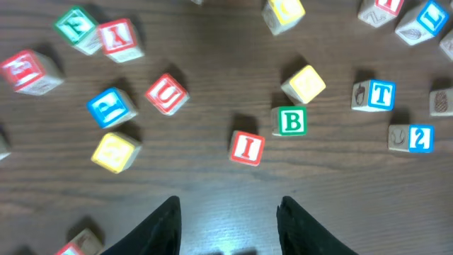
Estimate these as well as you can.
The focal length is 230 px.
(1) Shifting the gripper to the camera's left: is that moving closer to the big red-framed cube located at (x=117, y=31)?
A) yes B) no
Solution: A
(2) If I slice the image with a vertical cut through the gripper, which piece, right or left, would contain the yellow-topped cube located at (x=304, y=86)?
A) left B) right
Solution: B
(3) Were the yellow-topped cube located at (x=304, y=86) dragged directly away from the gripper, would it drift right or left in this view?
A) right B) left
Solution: A
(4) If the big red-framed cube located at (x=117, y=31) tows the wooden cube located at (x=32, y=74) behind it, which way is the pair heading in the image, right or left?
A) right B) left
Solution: A
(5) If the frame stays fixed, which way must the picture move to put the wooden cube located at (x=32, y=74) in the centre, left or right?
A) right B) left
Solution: A
